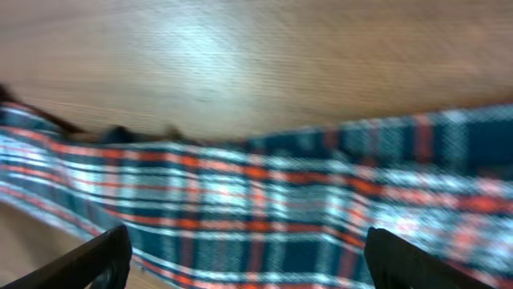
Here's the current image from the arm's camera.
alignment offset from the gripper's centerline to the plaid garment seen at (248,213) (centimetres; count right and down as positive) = -0.3, 3.0
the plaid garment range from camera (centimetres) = 15.3
